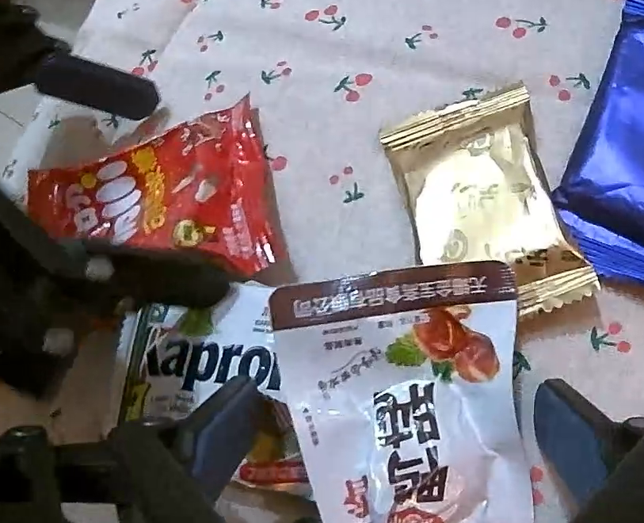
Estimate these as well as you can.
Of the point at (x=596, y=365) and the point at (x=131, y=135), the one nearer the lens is the point at (x=596, y=365).
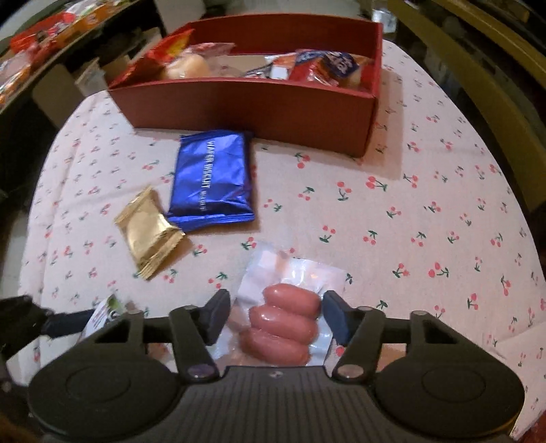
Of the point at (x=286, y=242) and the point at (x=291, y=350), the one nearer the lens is the point at (x=291, y=350).
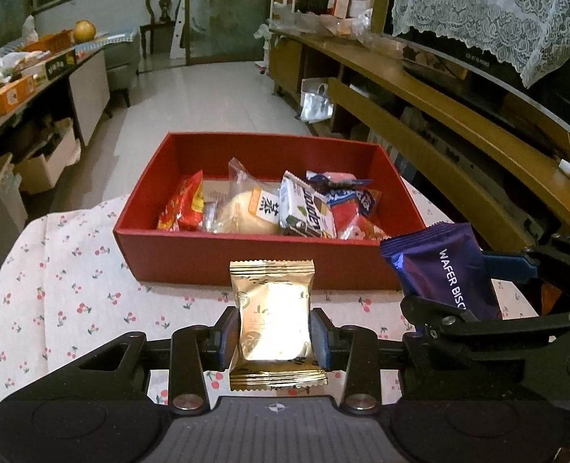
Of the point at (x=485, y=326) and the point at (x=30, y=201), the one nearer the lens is the point at (x=485, y=326).
